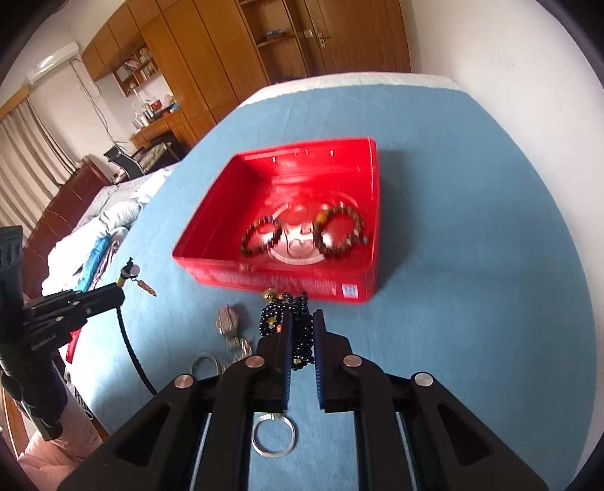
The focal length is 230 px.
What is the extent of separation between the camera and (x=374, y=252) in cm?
21.3

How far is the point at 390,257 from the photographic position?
26.3cm

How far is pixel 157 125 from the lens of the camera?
213.3 cm

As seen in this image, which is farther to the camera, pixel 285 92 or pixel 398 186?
pixel 285 92

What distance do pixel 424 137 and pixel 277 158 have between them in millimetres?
311

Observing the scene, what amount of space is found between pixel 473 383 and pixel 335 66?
8.962 ft

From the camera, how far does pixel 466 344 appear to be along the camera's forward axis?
0.594ft

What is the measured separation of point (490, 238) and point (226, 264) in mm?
335

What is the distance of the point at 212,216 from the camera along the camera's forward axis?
34.2 cm

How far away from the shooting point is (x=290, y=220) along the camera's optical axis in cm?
33.9

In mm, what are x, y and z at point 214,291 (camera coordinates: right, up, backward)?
(-119, -46, -301)

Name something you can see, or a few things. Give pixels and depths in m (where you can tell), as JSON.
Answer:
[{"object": "silver bangle", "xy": [273, 434]}, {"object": "red box", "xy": [211, 234], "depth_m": 0.344}, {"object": "black bead necklace", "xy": [298, 321]}, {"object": "silver ring", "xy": [205, 364]}]

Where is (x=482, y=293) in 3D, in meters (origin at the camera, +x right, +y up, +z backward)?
(0.205, -0.040, -0.203)

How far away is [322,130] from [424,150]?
9.48 inches

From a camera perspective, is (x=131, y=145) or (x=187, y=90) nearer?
(x=187, y=90)

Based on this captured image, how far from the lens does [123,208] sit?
3.657 feet

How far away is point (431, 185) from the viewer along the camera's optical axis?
31.0 cm

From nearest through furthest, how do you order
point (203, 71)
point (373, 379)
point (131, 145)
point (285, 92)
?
point (373, 379) < point (285, 92) < point (203, 71) < point (131, 145)
